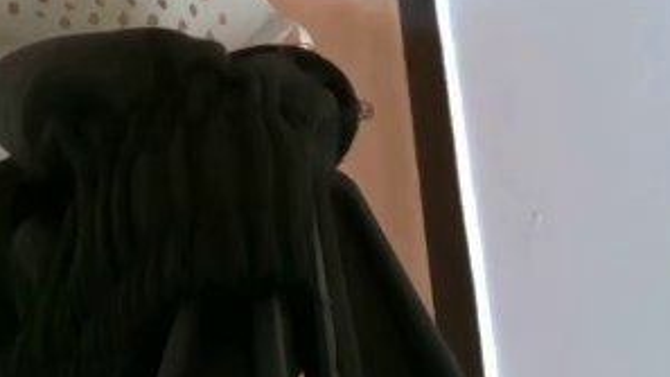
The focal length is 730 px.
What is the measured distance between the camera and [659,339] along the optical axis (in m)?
0.738

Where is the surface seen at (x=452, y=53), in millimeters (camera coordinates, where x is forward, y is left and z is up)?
(1099, -165, 193)

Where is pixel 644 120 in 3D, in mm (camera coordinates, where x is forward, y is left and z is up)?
(790, -308, 67)

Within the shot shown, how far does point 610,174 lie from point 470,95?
279 mm

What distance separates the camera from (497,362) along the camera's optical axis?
0.936 metres

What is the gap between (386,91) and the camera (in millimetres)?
1160

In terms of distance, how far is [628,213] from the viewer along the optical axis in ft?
2.594

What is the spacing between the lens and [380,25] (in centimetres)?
120.3

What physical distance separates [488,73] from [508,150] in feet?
0.395

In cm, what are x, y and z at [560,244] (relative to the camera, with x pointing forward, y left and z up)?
(87.0, -25.2, -6.6)

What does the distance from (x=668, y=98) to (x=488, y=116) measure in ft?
0.891

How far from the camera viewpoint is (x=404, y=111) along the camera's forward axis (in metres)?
1.164

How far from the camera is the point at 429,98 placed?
44.69 inches

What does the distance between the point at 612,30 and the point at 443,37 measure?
315mm

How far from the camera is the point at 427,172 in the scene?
3.671 ft

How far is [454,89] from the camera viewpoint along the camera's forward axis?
3.550 feet
